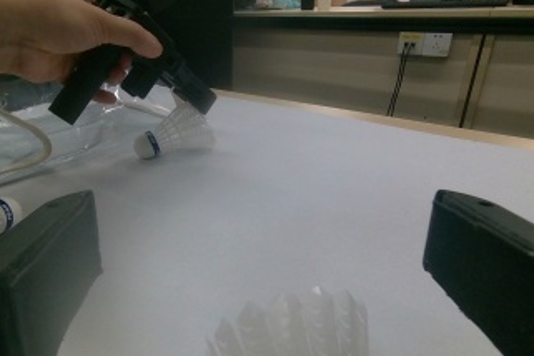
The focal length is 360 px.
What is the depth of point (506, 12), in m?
1.178
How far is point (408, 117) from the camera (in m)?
1.526
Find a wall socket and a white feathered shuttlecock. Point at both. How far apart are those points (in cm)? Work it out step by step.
Wall socket: at (431, 44), depth ~ 135.9 cm
White feathered shuttlecock: at (296, 341), depth ~ 16.9 cm
Offset across the image ~ 94.4 cm
Depth offset = 135.9 - 16.9 = 119.0 cm
Total distance = sqrt(offset across the image**2 + depth offset**2) = sqrt(94.4**2 + 119.0**2) = 151.9 cm
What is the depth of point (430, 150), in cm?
36.4
